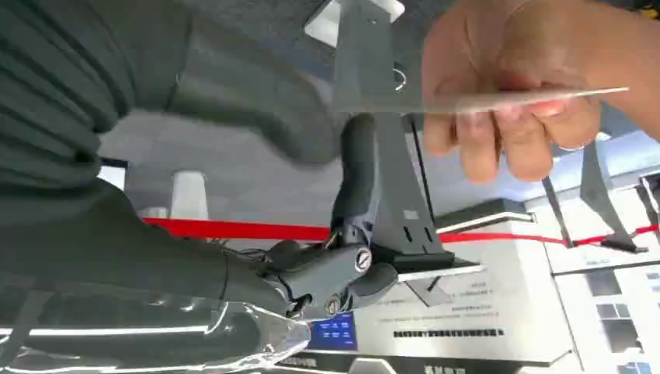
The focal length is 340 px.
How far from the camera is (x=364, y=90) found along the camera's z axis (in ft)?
3.70

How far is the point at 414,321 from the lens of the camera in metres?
4.88

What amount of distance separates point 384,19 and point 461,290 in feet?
13.95

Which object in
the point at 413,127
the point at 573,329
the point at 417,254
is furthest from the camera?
the point at 573,329

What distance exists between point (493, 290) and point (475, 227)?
2.928 feet

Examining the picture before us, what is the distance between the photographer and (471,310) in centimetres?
450.9

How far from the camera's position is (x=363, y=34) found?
1.21 meters

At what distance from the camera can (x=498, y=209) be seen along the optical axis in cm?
462.1

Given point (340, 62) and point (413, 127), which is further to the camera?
point (413, 127)

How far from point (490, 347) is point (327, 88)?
411.1 centimetres

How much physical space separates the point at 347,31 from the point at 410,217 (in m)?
0.71

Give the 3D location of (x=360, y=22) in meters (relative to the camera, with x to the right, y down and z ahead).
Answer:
(0.108, -0.593, 1.218)

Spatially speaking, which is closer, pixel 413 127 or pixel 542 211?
pixel 413 127

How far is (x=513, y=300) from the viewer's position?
4210mm

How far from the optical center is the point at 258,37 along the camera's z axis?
55.58 inches

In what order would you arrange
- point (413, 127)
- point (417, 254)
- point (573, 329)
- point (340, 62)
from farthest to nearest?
1. point (573, 329)
2. point (413, 127)
3. point (340, 62)
4. point (417, 254)

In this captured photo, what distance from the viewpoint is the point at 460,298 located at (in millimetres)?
4644

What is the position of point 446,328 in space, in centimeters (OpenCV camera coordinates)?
(160.3, 195.2, 463.3)

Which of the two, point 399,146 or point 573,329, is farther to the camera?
point 573,329

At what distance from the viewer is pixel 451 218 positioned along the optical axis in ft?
16.40

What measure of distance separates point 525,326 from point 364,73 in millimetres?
4251

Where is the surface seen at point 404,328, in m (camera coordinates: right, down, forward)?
(1.094, 2.074, 4.930)

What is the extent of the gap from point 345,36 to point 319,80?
535 millimetres
